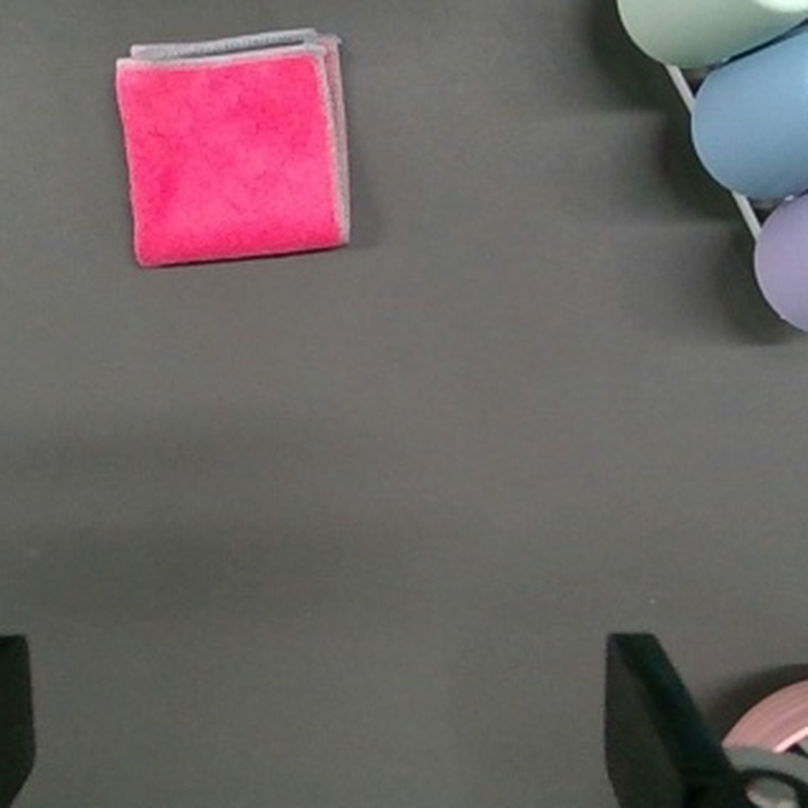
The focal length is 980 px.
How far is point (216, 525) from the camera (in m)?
0.593
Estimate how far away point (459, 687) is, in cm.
60.7
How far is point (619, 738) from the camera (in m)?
0.140
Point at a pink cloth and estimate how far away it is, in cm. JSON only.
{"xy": [236, 122], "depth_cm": 54.0}
